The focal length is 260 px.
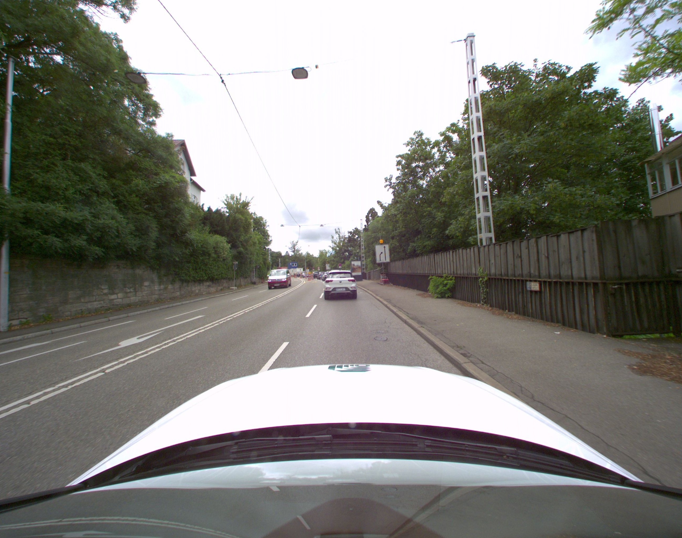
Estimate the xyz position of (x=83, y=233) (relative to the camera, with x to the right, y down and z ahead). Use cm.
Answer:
(-1078, -150, 1095)

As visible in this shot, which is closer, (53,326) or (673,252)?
(673,252)

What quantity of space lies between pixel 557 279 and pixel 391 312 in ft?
15.6

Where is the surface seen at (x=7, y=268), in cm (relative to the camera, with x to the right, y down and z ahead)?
(-1101, -1, 867)

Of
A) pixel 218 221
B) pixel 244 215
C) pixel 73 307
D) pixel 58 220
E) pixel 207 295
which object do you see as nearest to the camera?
pixel 58 220

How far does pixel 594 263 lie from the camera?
4.52 meters

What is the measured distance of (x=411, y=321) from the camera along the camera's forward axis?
6.63 meters

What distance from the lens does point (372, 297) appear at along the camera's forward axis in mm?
13754

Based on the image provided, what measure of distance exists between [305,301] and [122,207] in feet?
33.7

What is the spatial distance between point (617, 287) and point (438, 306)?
4.38 metres

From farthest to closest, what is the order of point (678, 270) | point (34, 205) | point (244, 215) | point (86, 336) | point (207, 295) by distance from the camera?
1. point (244, 215)
2. point (207, 295)
3. point (34, 205)
4. point (86, 336)
5. point (678, 270)

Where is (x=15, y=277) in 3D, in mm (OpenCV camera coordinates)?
(-11463, 280, 9254)

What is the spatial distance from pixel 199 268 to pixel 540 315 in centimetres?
2191

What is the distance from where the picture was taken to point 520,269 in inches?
254

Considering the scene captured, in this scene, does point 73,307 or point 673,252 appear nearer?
point 673,252

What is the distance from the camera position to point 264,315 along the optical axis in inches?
354

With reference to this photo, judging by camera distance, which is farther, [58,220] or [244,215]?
[244,215]

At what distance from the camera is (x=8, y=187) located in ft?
28.2

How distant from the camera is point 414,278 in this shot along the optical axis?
1546 cm

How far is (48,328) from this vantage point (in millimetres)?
8730

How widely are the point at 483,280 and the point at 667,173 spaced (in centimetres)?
791

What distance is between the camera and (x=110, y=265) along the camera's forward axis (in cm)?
1295

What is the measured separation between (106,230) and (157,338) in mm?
8178
